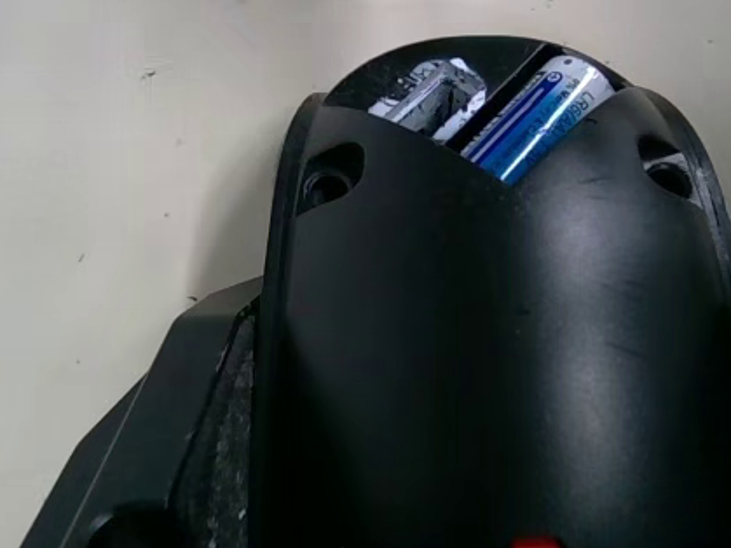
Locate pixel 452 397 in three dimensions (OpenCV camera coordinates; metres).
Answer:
(0.009, 0.013, 0.074)

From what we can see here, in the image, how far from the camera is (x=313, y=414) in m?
0.075

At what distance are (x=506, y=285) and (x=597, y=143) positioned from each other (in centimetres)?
2.5

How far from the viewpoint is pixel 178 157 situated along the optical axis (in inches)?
4.69

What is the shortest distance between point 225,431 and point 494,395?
0.028m

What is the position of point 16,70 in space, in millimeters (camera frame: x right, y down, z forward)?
(-66, -39, 132)

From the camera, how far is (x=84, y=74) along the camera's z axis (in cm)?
12.9

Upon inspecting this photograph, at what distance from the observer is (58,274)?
4.41 inches

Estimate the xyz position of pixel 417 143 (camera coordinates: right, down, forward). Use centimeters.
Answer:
(0.7, -1.7, 8.9)

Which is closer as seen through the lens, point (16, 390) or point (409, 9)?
point (16, 390)

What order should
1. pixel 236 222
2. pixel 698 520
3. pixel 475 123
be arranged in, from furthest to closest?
pixel 236 222, pixel 475 123, pixel 698 520

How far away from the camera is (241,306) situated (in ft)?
0.277

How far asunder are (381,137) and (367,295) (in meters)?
0.024

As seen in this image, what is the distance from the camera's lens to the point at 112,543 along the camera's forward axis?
6.0cm

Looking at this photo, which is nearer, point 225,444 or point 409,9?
point 225,444

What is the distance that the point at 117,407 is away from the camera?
0.230ft

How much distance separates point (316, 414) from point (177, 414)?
1.5 cm

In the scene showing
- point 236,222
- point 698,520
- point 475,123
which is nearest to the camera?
point 698,520

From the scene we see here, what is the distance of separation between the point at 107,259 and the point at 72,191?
1.6 cm

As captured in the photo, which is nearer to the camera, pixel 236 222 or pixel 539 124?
pixel 539 124

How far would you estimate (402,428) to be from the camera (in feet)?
0.239

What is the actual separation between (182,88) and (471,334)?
0.256 ft

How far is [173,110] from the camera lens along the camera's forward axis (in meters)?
0.123
